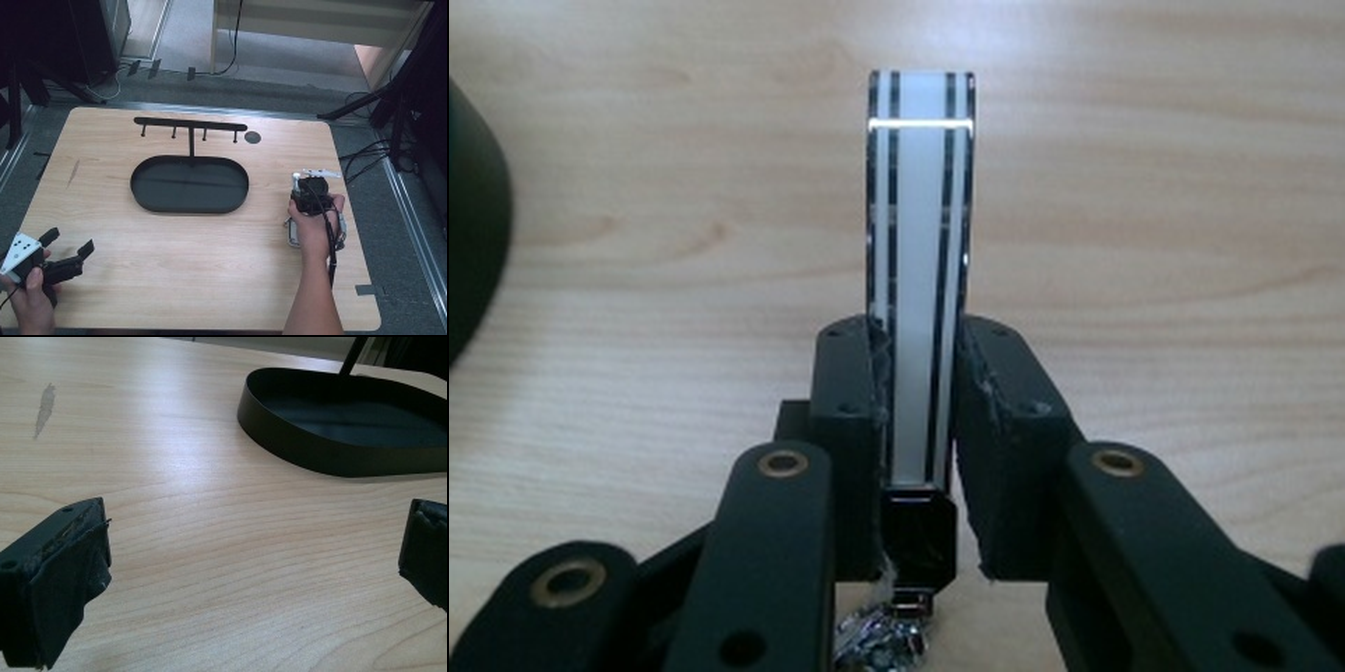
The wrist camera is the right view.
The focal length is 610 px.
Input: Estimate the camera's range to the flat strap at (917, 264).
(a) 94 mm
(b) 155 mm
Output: a
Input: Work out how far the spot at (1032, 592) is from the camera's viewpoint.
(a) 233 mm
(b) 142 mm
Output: b
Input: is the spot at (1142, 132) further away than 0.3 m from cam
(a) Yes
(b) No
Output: b
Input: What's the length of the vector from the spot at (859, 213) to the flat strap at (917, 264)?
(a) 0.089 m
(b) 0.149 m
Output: a
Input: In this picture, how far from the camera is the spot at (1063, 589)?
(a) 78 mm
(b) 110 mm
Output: a
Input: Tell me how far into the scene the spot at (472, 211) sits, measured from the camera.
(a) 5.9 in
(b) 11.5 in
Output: a
